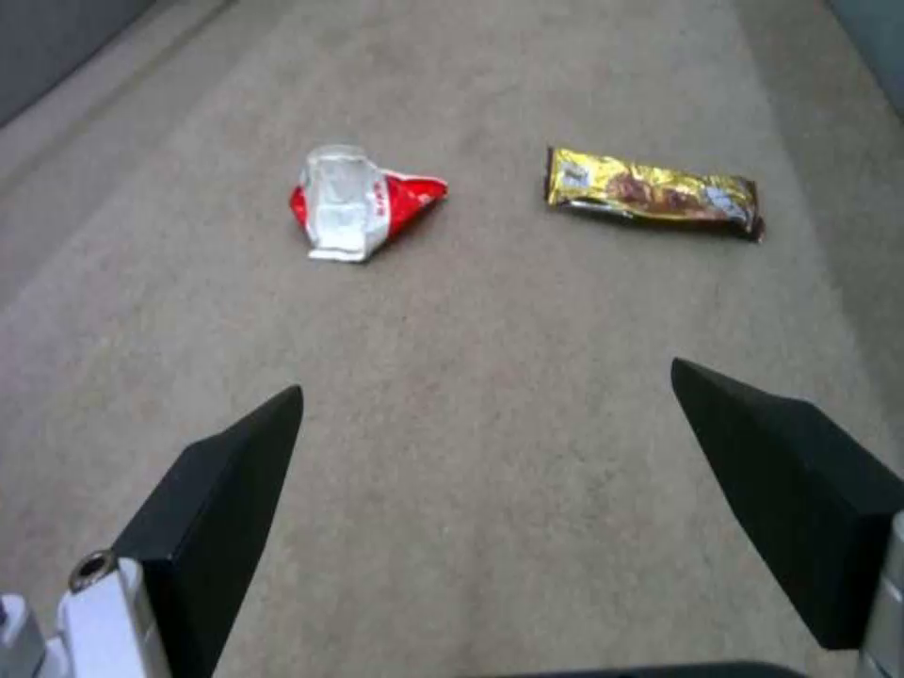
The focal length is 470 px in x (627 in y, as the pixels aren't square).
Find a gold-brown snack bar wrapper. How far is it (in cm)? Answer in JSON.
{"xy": [607, 185], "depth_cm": 45.9}
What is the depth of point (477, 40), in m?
0.738
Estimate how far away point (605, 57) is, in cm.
65.9
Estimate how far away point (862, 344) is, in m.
0.348
